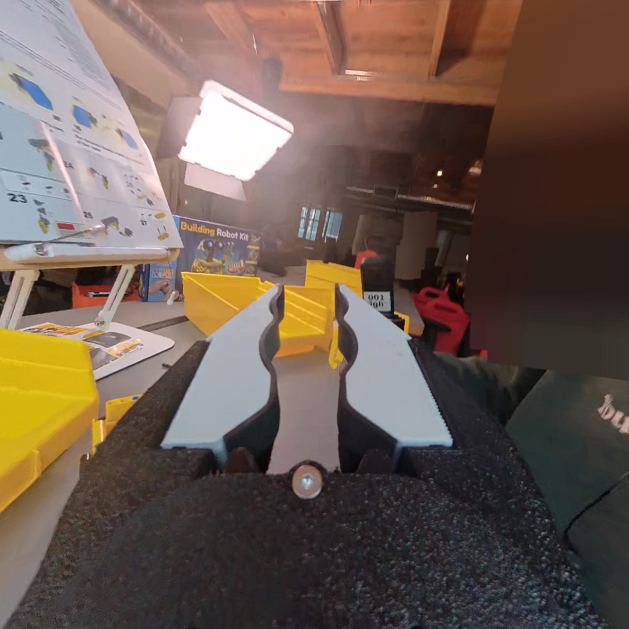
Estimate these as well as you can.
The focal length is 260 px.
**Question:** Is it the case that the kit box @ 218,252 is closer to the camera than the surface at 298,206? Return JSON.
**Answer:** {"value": true}

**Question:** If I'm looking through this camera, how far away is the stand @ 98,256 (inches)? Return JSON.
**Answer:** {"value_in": 12.8}

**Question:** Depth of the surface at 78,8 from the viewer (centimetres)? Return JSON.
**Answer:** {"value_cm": 234.3}

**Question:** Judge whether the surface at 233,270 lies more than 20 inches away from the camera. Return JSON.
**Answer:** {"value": true}

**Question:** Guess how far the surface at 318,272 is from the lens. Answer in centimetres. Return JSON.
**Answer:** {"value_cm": 92.6}

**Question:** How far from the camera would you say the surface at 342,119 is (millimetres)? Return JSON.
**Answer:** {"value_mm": 3966}

